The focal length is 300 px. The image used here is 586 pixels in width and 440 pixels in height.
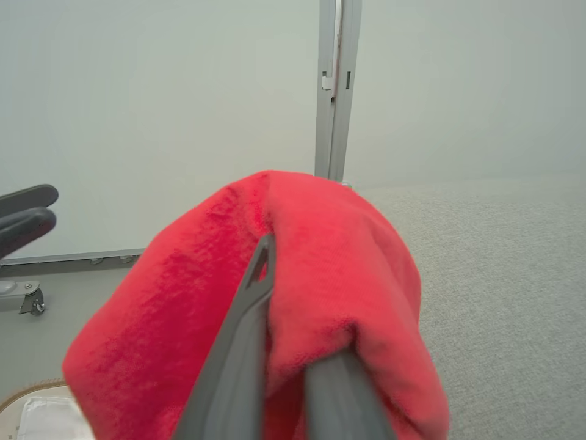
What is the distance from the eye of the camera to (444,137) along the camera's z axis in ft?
2.49

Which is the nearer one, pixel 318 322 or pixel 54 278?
pixel 318 322

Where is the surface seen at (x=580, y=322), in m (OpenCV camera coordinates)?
(0.247, 0.088, 0.264)

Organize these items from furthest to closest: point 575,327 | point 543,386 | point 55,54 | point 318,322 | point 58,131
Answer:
1. point 58,131
2. point 55,54
3. point 575,327
4. point 543,386
5. point 318,322

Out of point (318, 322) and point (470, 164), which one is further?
point (470, 164)

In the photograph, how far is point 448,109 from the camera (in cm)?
72.2

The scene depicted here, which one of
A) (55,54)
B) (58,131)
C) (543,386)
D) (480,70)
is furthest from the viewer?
(480,70)

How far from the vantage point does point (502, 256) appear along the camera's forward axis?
0.34 meters

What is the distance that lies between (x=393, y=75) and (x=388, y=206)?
0.38 metres

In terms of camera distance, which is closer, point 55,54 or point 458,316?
point 458,316

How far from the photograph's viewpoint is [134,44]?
21.85 inches

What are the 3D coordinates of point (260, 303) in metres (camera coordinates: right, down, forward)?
(-0.008, 0.021, 0.076)

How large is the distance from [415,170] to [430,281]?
1.801 feet

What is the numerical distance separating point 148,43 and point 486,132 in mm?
801

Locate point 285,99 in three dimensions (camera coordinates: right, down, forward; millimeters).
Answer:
(-16, -264, 659)

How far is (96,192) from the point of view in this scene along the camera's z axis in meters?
0.70

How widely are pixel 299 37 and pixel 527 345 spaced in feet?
2.01

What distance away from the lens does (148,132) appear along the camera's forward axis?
645mm

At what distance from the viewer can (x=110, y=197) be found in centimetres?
70.9

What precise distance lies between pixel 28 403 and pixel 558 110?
4.040ft

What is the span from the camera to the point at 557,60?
0.69 metres

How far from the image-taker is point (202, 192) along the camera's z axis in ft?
2.42

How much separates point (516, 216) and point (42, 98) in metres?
0.86
